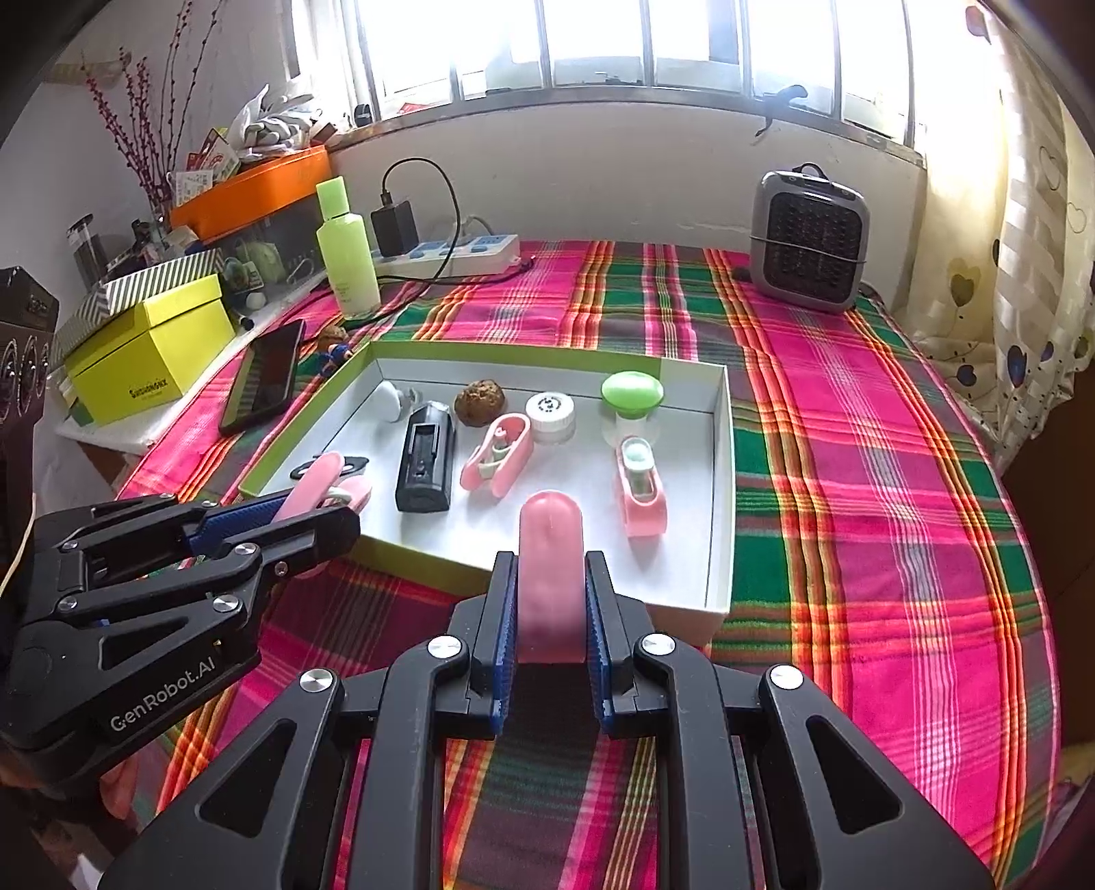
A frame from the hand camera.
<question>Which side of centre, right or left, is the only one the part of the shallow green-rimmed box at (727, 493) is absent from?</question>
<answer>left</answer>
<question>Suppose the shallow green-rimmed box at (727, 493) gets bumped rightward in the photo. Does that move it toward the centre?</question>
<answer>no</answer>
<question>If this shot were displayed mirrored, like a selfie preview, is the black charger on the right or left of the green-topped suction cup?</question>
<answer>right</answer>
<question>Would a left-to-right scan of this photo reach the black charger before the green-topped suction cup?</question>
<answer>yes</answer>
